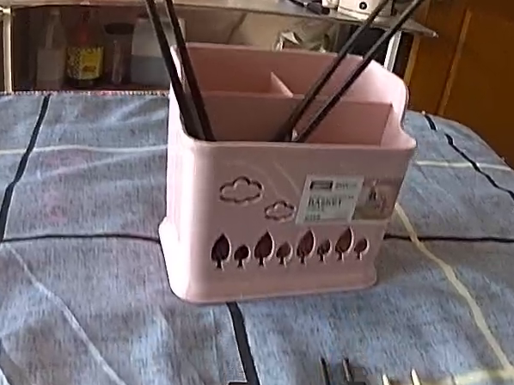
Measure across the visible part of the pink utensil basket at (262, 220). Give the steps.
Actual size ≈ 17.3 cm
Edge pixels: (278, 295), (299, 50)
Size in the image = sqrt((299 - 278)^2 + (295 - 50)^2) = 246 px
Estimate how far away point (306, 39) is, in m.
1.49
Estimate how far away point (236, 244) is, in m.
0.32
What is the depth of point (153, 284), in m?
0.34
